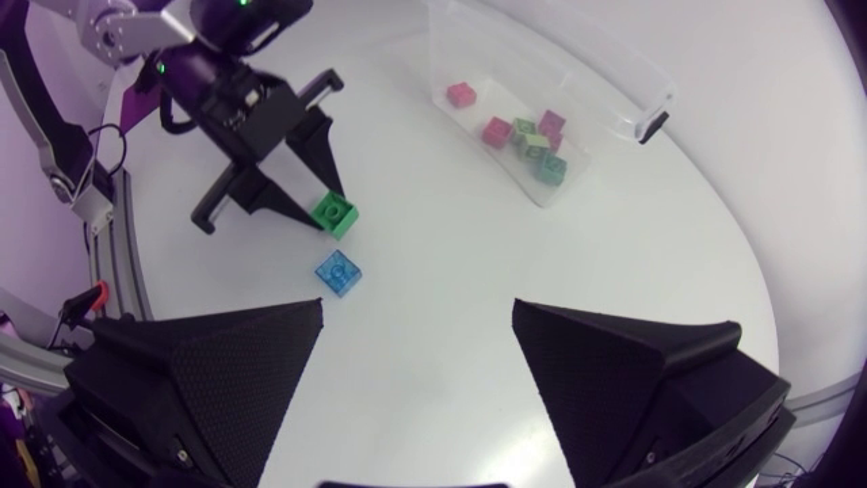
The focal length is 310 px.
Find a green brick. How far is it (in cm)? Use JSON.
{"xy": [333, 212], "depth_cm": 28.0}
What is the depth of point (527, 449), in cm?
22.8
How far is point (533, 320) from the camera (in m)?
0.089
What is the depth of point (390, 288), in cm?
29.7
